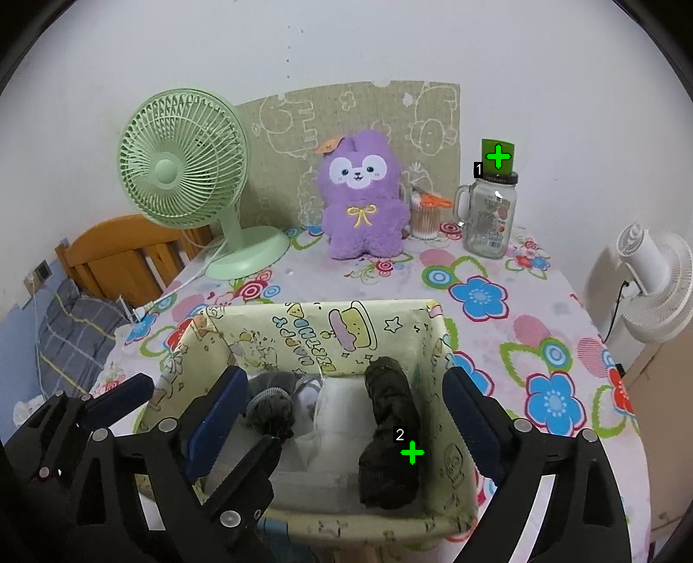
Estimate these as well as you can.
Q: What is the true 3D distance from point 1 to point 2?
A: 37.3 centimetres
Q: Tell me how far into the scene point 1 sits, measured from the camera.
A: 29.2 centimetres
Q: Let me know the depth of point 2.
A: 13.2 centimetres
